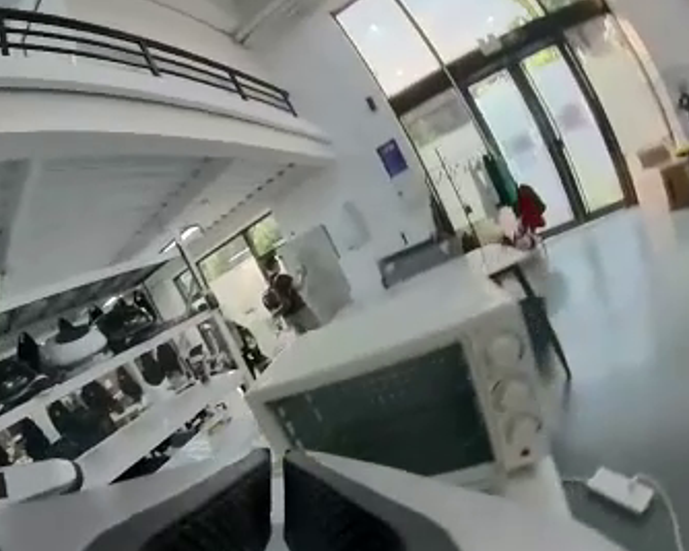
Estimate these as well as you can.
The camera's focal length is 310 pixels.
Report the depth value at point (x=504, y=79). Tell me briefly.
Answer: Close to 367 cm.
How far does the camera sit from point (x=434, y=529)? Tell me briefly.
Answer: 6 cm.
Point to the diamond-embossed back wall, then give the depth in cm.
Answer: This photo doesn't show any diamond-embossed back wall.
